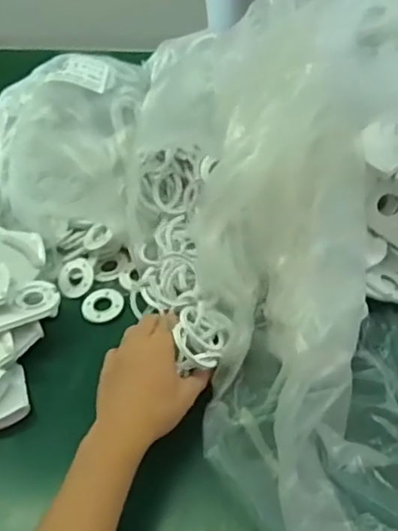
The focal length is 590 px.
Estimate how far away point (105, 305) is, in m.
0.64
